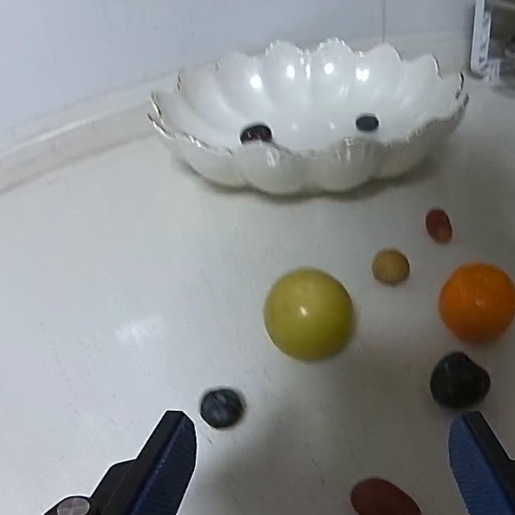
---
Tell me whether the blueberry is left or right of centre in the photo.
right
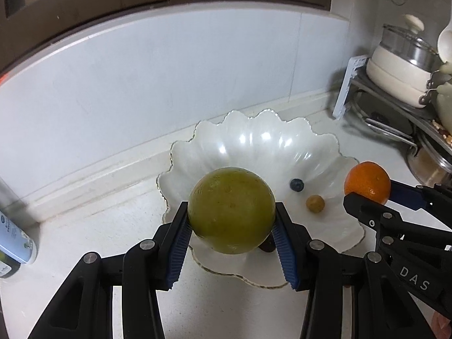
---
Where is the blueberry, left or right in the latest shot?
right
